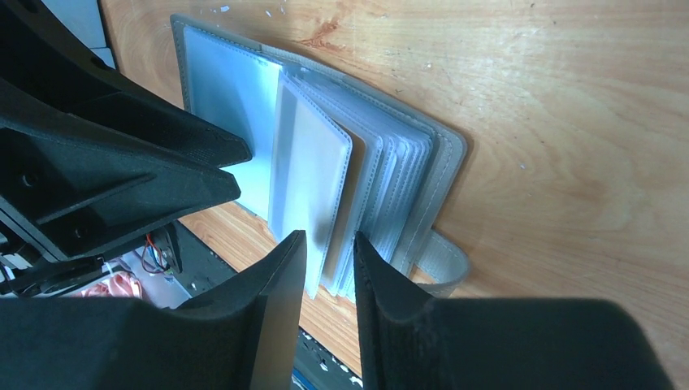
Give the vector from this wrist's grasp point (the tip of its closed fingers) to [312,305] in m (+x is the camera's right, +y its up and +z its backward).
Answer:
(-0.014, -0.058, -0.090)

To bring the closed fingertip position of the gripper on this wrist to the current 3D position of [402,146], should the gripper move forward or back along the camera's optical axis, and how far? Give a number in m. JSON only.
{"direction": "back", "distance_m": 0.031}

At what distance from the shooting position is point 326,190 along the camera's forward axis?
0.139 metres

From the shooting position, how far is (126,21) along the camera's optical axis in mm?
283

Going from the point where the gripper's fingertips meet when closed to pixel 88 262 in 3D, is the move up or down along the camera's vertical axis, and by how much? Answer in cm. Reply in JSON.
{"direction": "down", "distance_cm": 6.1}

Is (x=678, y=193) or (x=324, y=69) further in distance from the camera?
(x=324, y=69)

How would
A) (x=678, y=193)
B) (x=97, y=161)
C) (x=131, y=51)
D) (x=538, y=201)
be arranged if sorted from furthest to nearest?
1. (x=131, y=51)
2. (x=97, y=161)
3. (x=538, y=201)
4. (x=678, y=193)

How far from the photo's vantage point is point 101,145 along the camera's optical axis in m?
0.136

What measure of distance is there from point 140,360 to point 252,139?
156mm

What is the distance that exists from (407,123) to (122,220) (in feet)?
0.448

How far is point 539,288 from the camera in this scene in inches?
4.64

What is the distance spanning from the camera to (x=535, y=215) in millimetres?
110

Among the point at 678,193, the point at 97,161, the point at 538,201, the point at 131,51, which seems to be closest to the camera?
the point at 678,193

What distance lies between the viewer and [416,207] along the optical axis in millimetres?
136

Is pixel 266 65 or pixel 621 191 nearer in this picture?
pixel 621 191

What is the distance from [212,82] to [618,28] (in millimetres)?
164

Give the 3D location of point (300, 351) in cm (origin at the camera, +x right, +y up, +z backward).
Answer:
(-3.4, -12.9, -28.4)

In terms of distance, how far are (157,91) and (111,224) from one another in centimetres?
17.1

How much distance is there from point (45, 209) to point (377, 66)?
0.147 m

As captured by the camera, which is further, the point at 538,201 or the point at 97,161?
the point at 97,161

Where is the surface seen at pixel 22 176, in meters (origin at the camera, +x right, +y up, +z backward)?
(-0.127, 0.007, -0.138)

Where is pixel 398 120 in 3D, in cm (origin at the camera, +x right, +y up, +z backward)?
(2.1, 2.6, -12.7)

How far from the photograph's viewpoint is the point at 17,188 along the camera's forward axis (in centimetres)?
13.6

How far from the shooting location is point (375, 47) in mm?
128

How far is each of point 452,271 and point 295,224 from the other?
0.252ft

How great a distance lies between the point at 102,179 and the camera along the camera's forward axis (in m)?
0.147

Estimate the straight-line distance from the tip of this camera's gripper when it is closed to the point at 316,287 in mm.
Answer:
31
